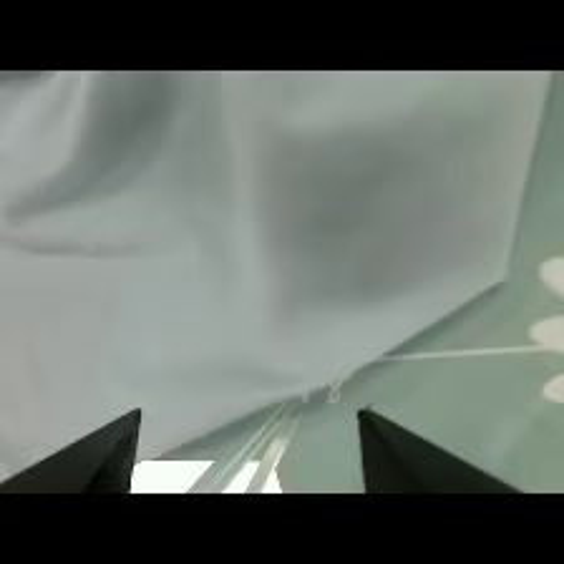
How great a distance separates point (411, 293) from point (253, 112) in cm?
8.8

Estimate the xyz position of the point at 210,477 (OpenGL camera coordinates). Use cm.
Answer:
(-1.8, -8.3, -29.2)

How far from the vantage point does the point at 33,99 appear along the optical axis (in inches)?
10.00

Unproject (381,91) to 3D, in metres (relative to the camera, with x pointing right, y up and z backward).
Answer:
(0.045, 0.073, -0.190)

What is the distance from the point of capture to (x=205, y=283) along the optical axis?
9.81 inches

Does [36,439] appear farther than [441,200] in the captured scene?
Yes

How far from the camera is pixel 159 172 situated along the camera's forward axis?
0.239 meters

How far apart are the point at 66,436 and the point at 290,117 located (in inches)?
8.63

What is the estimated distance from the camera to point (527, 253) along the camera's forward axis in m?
0.187

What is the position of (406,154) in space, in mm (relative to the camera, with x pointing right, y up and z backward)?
(54, 53, -194)

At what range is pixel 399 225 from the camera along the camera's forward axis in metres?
0.203

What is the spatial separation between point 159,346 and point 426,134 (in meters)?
0.150

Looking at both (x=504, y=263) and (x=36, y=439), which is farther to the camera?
(x=36, y=439)

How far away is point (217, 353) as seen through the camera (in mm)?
259

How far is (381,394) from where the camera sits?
23.4 centimetres

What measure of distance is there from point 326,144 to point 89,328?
0.152 m

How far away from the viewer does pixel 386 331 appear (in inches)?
8.67

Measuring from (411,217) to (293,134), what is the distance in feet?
0.170

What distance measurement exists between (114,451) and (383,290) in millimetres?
113

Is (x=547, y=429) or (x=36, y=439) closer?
(x=547, y=429)

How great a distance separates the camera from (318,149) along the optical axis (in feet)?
0.676
